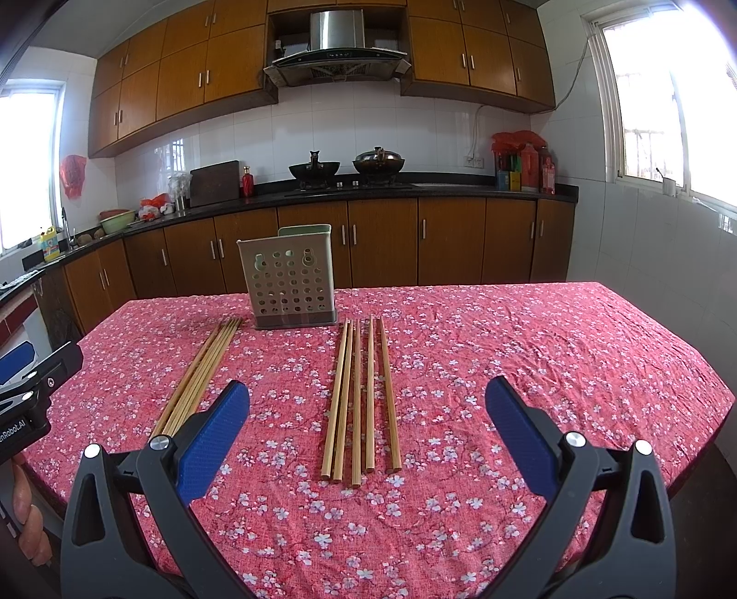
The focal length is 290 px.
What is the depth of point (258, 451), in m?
0.22
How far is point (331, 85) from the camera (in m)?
1.61
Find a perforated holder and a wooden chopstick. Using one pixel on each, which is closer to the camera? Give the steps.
Perforated holder: at (288, 269), depth: about 38.9 cm
Wooden chopstick: at (326, 471), depth: about 20.1 cm
Comparison: 20.1 < 38.9
Closer to the camera: wooden chopstick
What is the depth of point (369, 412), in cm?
26.5
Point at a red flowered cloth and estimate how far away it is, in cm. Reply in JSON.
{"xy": [431, 529], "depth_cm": 15.2}
